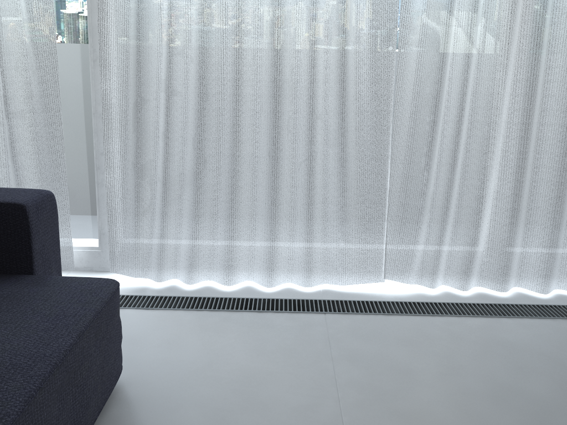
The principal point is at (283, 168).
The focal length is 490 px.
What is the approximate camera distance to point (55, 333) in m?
1.04

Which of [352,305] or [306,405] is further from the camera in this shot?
[352,305]

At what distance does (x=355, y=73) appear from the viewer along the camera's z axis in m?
1.87

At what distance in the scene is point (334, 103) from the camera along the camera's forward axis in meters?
1.86

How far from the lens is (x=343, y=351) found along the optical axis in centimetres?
155

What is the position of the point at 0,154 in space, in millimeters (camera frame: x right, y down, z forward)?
(-1145, -60, 1977)

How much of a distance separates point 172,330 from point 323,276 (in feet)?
2.16

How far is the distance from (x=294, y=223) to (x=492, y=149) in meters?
0.82

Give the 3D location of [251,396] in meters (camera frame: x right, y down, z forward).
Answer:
(-0.09, 0.62, 1.32)

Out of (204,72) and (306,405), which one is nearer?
(306,405)

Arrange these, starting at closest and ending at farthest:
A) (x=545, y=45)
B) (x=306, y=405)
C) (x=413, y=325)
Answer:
(x=306, y=405)
(x=413, y=325)
(x=545, y=45)

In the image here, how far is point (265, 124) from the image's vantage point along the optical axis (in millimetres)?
1886

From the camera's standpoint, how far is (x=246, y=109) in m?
1.88

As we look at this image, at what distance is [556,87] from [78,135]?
1.92 meters

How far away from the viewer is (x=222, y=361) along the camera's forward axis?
58.2 inches

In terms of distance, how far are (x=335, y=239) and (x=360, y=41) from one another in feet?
2.56

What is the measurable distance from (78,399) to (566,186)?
5.92ft

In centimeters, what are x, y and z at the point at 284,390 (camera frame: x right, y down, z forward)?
(0, 61, 135)

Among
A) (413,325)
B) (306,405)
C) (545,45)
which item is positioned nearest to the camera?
(306,405)

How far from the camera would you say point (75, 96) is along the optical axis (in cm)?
202

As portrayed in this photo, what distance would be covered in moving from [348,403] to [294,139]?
98 cm

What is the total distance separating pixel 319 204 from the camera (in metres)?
1.95

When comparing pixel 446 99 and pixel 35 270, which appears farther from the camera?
pixel 446 99
